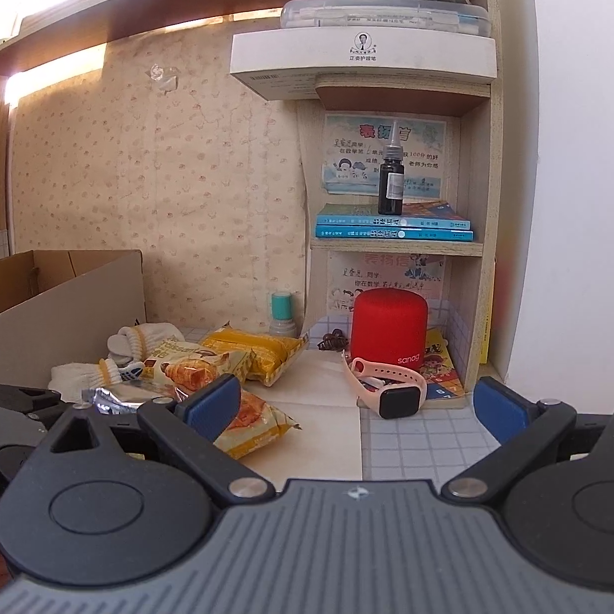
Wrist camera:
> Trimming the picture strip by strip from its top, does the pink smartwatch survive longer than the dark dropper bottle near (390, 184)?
yes
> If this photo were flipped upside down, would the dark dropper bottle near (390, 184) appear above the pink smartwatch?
no
